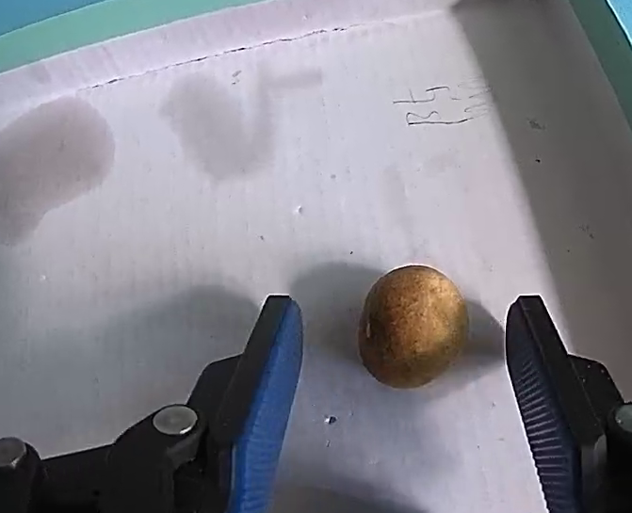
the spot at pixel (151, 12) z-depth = 16 centimeters
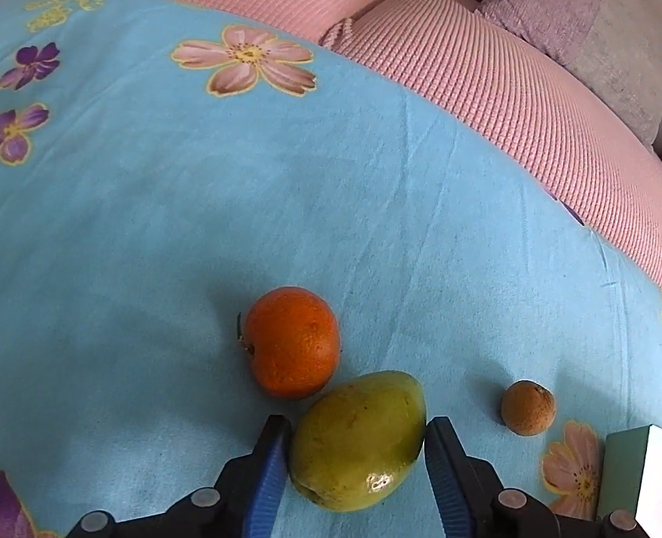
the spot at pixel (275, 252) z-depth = 15 centimeters
